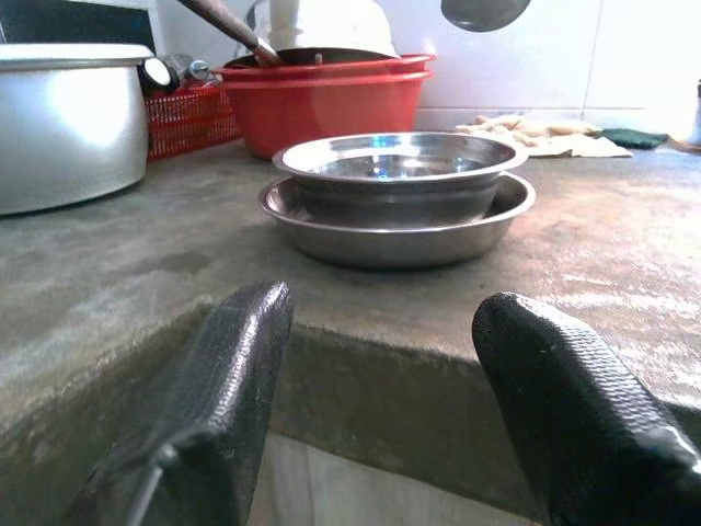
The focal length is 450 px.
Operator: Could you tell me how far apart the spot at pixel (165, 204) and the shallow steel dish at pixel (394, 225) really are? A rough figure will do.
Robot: 10 in
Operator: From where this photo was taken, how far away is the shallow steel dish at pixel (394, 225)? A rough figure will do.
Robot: 9 in
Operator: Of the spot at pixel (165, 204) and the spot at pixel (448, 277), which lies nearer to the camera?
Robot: The spot at pixel (448, 277)
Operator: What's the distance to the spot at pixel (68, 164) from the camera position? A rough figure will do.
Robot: 15 in
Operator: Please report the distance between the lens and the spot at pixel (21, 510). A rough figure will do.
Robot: 6 in
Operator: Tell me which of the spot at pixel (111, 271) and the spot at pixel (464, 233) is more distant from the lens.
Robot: The spot at pixel (111, 271)
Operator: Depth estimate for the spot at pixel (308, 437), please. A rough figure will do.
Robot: 9 in
